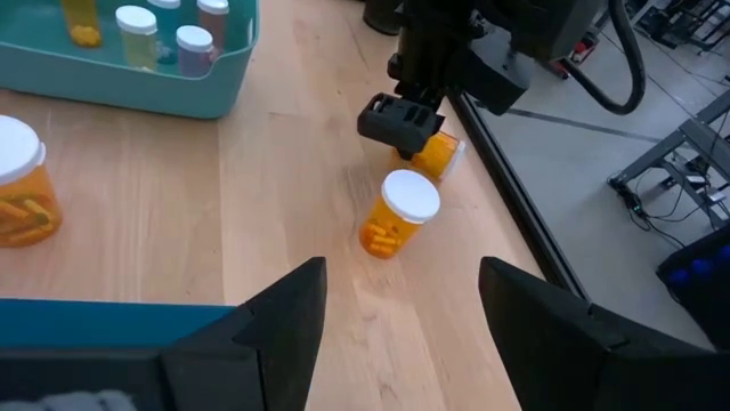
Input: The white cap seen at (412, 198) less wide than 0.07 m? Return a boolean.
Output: True
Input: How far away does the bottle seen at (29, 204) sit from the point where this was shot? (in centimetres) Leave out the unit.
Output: 20.0
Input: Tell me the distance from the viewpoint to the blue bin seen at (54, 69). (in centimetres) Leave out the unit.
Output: 25.4
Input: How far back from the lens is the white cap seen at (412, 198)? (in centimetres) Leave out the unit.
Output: 26.7
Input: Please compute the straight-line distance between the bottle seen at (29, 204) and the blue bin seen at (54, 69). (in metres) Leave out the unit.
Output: 0.114
